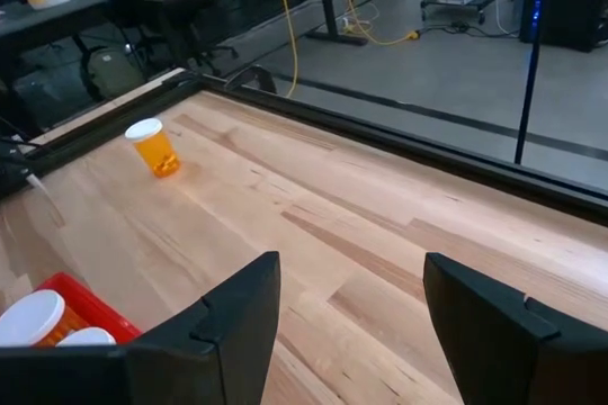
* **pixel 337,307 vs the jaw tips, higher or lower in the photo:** lower
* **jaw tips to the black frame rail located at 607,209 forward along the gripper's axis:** 6.6 inches
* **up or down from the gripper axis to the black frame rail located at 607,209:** down
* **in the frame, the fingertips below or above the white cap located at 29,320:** above
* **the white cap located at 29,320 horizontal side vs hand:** left
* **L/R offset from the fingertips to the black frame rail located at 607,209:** 8.3 inches to the right
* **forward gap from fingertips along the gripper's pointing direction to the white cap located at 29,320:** 4.2 inches
